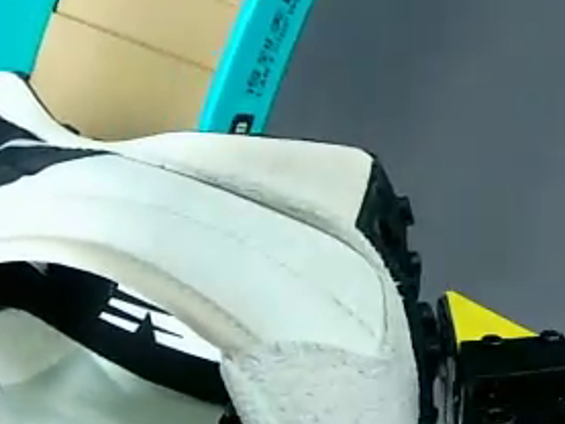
Q1. Does pixel (x=151, y=117) lie farther from the camera than pixel (x=417, y=49)? Reply YES or NO.
A1. YES

Q2. Does pixel (x=125, y=31) lie farther from the camera than pixel (x=255, y=102)? Reply YES or NO.
A2. YES

Q3. How far from the camera would you say pixel (x=437, y=123) is, in millimetres?
A3. From where the picture was taken, pixel (x=437, y=123) is about 356 millimeters away.

Q4. Pixel (x=531, y=253) — depth, in millimetres?
A4. Along the camera's viewing axis, pixel (x=531, y=253) is 364 millimeters out.

Q5. quick q: pixel (x=453, y=223) under 500 millimeters from the cam? Reply YES or NO.
A5. YES

Q6. Please estimate how far pixel (x=125, y=31) lies from pixel (x=417, y=49). Give it in millimetres.
A6. Pixel (x=125, y=31) and pixel (x=417, y=49) sit about 290 millimeters from each other.

